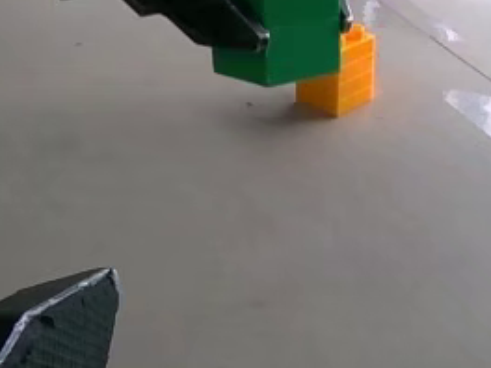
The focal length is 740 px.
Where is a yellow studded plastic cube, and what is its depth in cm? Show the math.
Pixel: (333, 93)
Opposite edges: (318, 109), (374, 49)
Apparent size = √((374 − 318)² + (109 − 49)²) = 82 px
Physical size ≈ 4.4 cm
Depth = focal length × physical size ÷ apparent size = 740 × 4.4 ÷ 82 = 39.7 cm
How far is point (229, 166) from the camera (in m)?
0.353
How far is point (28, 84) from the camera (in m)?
0.436
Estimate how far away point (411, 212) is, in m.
0.317
